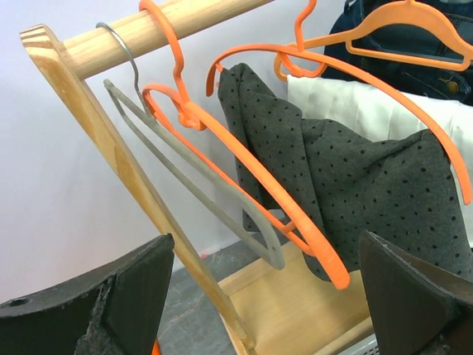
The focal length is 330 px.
Query: With the camera held level facing south, which way from centre lies the charcoal dotted garment located at x=364, y=182, east or west?
Result: West
Query: Would a small rightward step of the gripper, as seen by the wrist camera, shrink its side-to-side gap to the round wooden rail located at x=201, y=20?
Result: No
Query: Would at least one of these be false in the camera view: 'the round wooden rail located at x=201, y=20 is left of the gripper', 'the gripper is right of the round wooden rail located at x=201, y=20'?
Result: No
